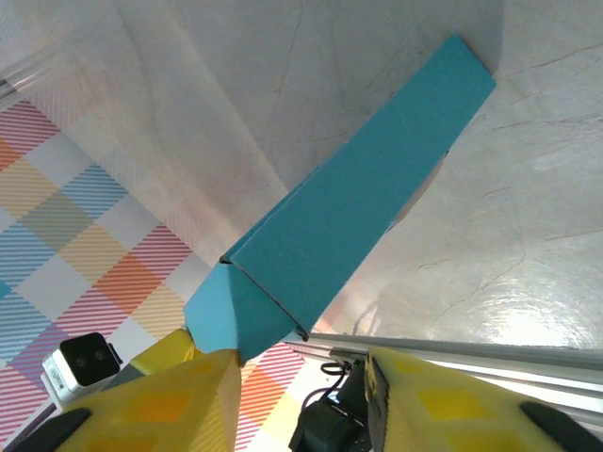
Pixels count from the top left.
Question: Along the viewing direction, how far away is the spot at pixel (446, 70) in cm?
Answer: 14 cm.

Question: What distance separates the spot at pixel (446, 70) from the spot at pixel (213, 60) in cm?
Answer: 17 cm.

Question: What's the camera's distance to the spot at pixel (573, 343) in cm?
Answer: 24 cm.

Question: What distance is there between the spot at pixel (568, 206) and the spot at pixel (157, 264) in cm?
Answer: 71 cm.

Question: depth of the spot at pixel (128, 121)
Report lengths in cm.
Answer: 43 cm.

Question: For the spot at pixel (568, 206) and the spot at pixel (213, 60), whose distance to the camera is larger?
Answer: The spot at pixel (213, 60).

